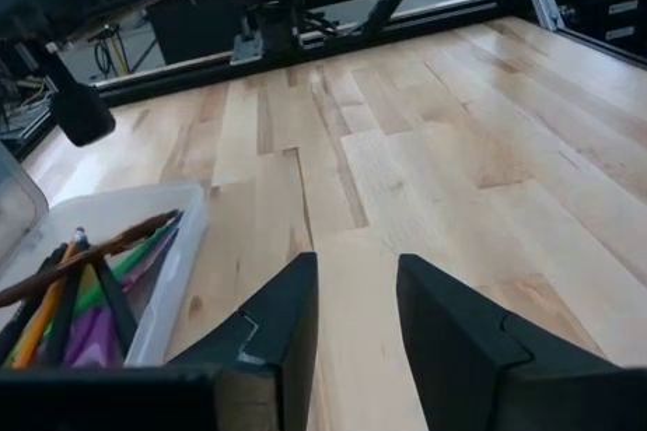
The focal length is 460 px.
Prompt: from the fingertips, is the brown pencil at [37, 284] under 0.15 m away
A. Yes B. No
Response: B

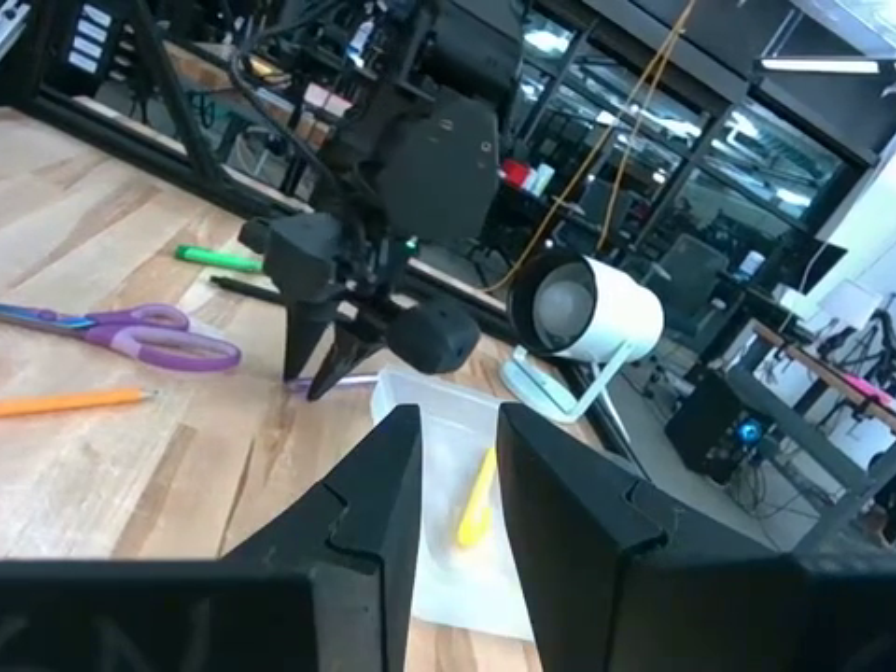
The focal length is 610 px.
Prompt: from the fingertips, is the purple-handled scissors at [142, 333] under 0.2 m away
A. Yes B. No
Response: B

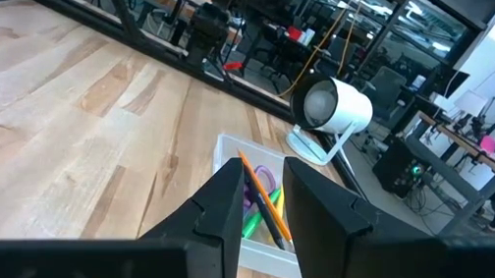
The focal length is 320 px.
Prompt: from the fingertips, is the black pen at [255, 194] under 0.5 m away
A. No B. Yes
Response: B

